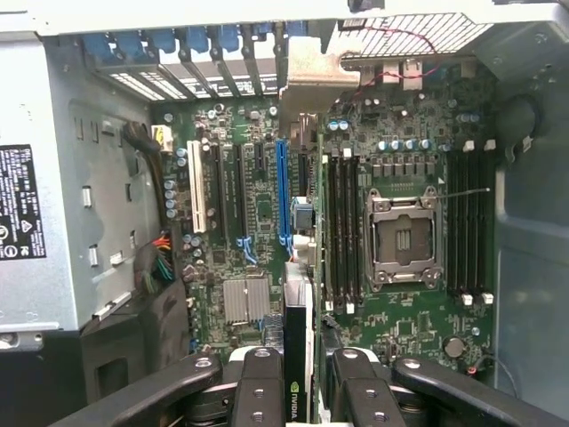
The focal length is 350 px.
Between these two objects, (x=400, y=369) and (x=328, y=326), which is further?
(x=328, y=326)

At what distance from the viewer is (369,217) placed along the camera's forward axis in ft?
1.11

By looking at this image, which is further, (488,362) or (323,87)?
(488,362)

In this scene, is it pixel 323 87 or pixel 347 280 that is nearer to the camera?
pixel 323 87

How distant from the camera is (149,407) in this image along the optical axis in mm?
80

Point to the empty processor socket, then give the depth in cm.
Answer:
(404,237), 34.3 cm

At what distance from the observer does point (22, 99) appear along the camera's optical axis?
190mm

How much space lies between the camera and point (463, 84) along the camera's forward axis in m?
0.33

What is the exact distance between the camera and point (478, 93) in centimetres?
33.0

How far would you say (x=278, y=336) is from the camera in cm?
12.8

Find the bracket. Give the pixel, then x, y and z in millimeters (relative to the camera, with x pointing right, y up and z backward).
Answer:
[311, 71], at (9, 47, -112)

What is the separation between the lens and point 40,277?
20.0 centimetres

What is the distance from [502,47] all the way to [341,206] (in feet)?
0.58

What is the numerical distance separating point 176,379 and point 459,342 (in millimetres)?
343

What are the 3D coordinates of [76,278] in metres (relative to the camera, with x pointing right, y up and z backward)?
(-0.123, -0.036, -0.205)

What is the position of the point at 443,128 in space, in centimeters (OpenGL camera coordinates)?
(15.3, 8.5, -33.4)

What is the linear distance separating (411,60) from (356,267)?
0.19 metres

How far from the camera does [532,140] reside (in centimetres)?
28.8

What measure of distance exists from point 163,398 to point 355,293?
0.28 metres
